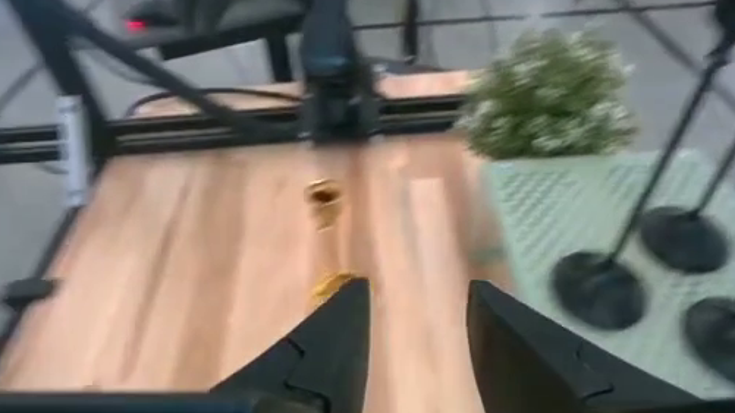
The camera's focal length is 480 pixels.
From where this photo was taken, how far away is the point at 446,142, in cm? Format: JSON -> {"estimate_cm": 71.4}
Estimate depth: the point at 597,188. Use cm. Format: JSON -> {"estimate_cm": 43.5}
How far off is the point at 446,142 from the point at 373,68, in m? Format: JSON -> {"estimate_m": 0.213}
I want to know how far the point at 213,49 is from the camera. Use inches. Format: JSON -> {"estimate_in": 37.2}
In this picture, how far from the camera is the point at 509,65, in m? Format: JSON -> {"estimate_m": 0.492}
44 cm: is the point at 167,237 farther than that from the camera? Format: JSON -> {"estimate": true}
